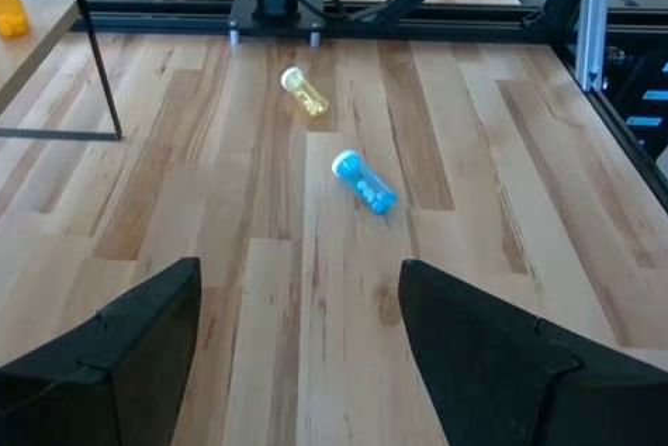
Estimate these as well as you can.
With image rows numbered from the top starting at zero, is the row number of the small yellow bottle located at (294, 80) smaller than that of the small blue bottle located at (374, 193)?
Answer:
yes
Turning the photo 90 degrees so its right edge becomes the bottom, would the small blue bottle located at (374, 193) be above or below the gripper?
Answer:
below
